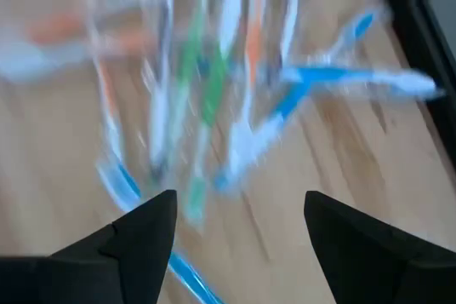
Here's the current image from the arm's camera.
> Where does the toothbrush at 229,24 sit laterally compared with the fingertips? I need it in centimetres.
left 0.1 centimetres
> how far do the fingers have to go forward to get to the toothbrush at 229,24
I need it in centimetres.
12.0 centimetres
